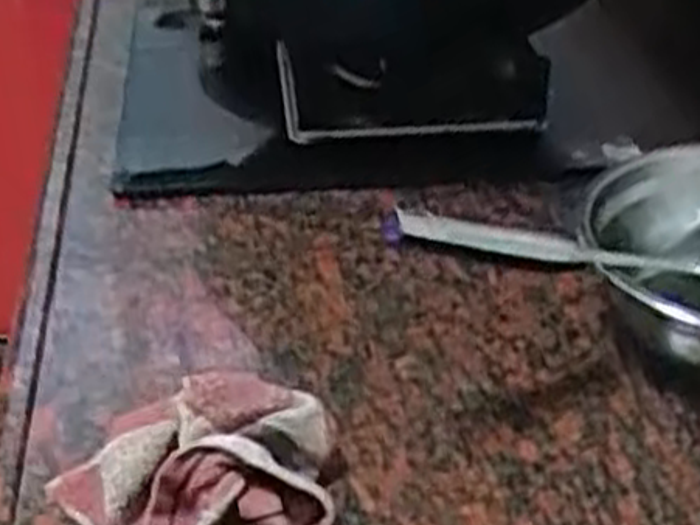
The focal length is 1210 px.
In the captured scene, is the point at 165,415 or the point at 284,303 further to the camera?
the point at 284,303

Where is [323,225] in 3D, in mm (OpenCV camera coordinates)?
(-20, -26, 878)

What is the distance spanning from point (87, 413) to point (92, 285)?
5.29 inches

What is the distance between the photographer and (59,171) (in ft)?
3.03

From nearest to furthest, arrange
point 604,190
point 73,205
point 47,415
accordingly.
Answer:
1. point 47,415
2. point 604,190
3. point 73,205

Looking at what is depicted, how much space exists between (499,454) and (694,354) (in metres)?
0.14

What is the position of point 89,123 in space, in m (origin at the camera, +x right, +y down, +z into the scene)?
(-0.222, -0.118, 1.017)

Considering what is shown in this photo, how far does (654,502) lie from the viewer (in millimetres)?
647

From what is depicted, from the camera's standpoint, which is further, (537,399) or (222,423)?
(537,399)

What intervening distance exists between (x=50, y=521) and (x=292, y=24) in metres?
0.56

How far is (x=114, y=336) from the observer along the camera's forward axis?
0.76 metres

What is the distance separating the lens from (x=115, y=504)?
61.8cm

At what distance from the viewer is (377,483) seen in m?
0.66

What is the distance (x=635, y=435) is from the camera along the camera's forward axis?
69.2 centimetres

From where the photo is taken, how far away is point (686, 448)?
0.69 meters

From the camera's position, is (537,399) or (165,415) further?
(537,399)

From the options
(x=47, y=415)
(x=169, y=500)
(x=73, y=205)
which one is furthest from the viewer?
(x=73, y=205)

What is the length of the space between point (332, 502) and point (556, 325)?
0.723ft

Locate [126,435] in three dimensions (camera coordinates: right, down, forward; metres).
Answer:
(-0.118, 0.091, 0.626)

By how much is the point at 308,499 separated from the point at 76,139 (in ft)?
1.45

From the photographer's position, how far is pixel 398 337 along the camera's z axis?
0.77 m

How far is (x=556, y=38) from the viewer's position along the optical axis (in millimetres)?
960

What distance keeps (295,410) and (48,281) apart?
0.801 ft
